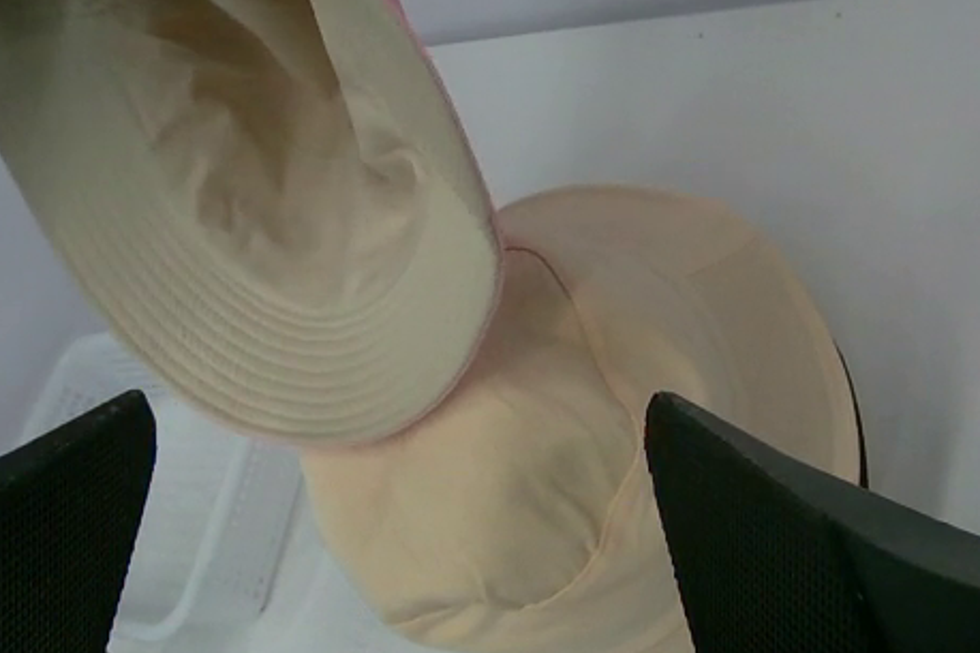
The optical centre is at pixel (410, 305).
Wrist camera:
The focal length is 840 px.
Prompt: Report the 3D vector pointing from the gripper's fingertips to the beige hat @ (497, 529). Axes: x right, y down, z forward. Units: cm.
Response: [3.2, 6.2, 14.3]

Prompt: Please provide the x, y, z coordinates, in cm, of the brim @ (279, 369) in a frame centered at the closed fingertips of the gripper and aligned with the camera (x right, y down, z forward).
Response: [-5.2, 0.9, 19.4]

